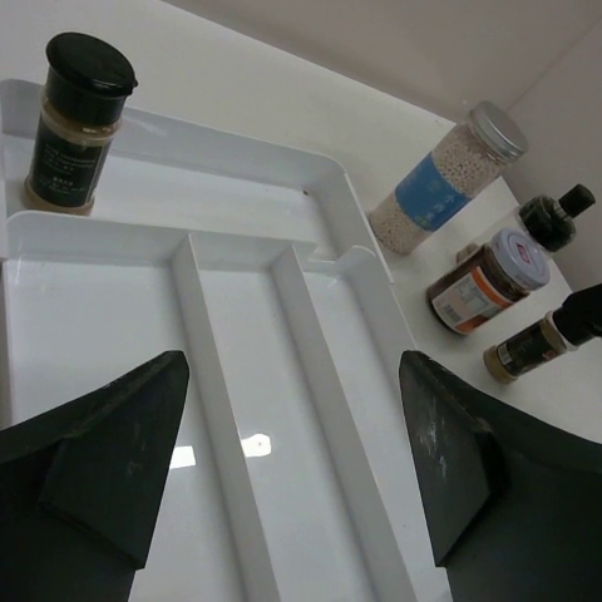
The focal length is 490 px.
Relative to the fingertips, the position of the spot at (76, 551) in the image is lower.
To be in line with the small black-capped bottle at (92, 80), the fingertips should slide 9.7 centimeters to the left.
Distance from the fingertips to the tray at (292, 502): 16.8 centimeters.
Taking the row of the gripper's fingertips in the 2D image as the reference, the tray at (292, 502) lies below it.
